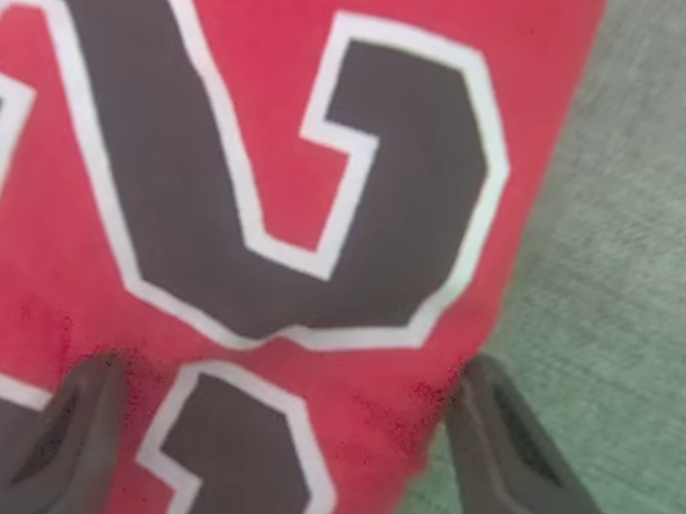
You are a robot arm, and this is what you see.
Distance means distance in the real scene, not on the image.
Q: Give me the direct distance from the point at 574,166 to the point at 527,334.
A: about 2.5cm
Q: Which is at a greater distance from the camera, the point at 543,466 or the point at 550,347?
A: the point at 550,347
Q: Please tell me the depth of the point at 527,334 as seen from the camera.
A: about 11.6cm
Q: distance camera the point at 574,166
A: about 11.6cm
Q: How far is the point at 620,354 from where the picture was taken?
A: about 11.6cm
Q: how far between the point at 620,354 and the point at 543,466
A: about 3.3cm
